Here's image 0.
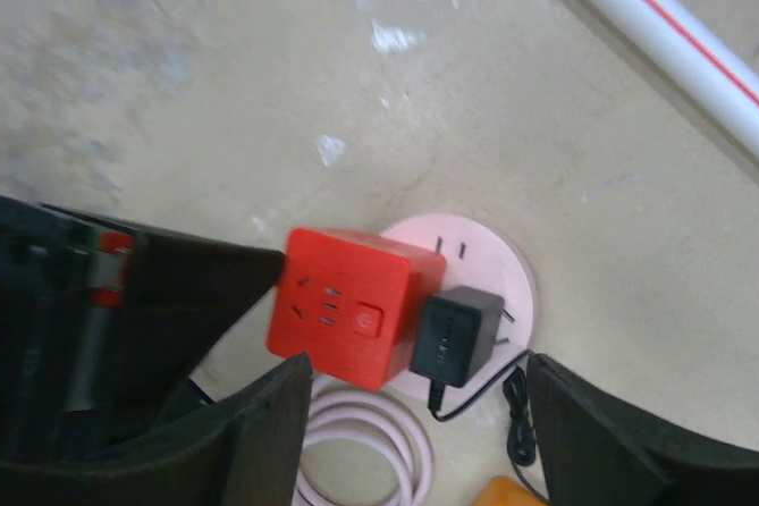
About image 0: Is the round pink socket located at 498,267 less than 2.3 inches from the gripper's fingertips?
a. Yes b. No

b.

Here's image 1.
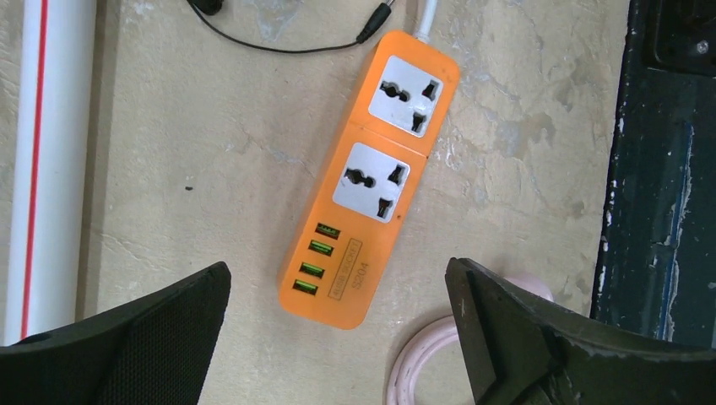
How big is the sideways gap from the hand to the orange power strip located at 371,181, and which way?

Right: 0.5 inches.

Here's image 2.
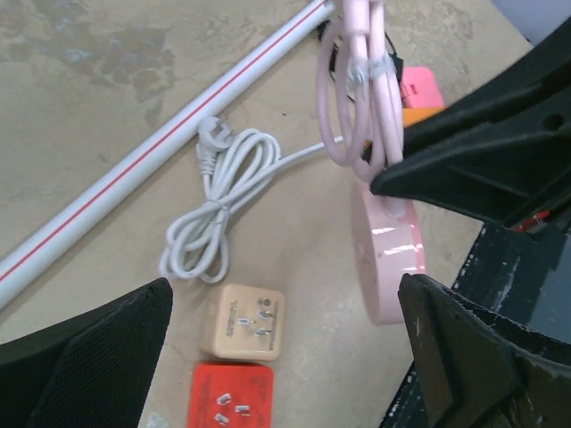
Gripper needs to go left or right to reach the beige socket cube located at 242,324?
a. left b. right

a.

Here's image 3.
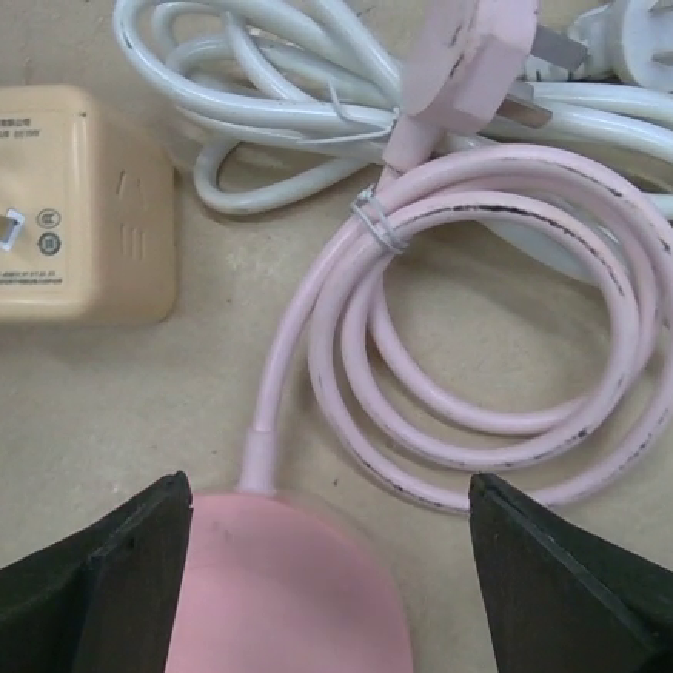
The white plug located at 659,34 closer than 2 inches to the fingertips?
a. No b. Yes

a.

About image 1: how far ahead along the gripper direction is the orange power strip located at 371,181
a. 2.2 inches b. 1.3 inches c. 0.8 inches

a.

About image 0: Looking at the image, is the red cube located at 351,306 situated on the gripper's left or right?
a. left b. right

a.

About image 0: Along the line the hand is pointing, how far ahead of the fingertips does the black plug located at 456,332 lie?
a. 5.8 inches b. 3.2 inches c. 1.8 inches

c.

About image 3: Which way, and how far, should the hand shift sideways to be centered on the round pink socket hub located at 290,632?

Left: 0.5 inches.

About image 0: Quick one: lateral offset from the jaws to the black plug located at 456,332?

Right: 0.6 inches.

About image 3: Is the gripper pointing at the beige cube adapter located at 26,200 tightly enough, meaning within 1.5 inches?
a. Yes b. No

b.

